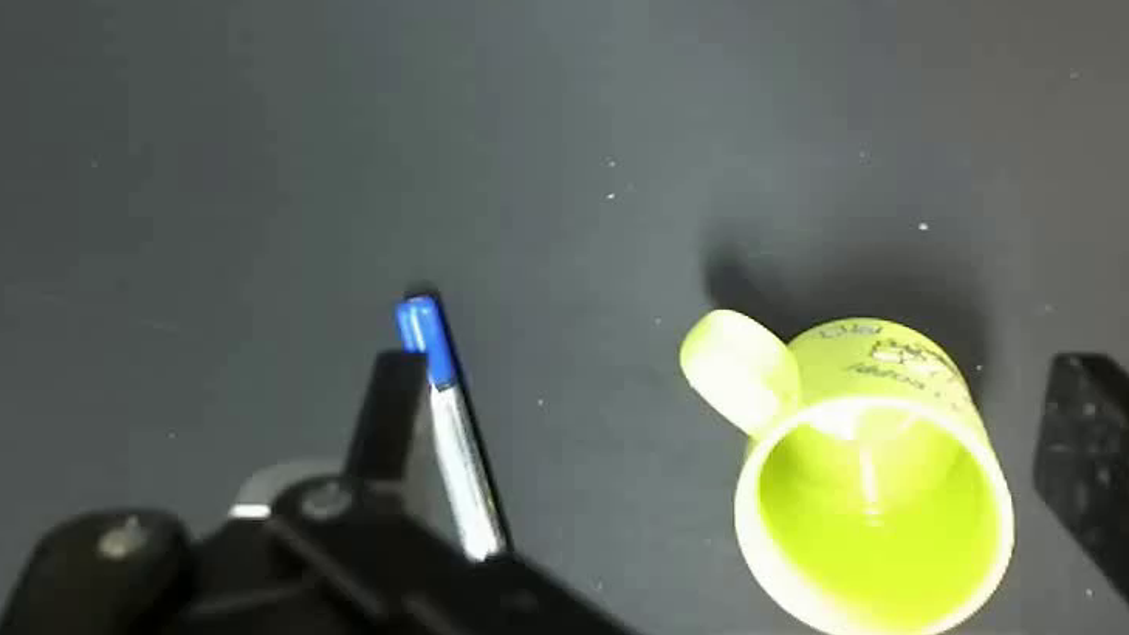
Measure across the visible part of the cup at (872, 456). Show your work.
Real size ≈ 8.2 cm
Opposite edges: (734, 501), (981, 422)
Size in pixels = √((981 - 734)² + (501 - 422)²) = 259 px
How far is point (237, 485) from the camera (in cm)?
53.6
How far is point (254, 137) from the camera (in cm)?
49.2
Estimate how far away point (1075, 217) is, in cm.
42.2
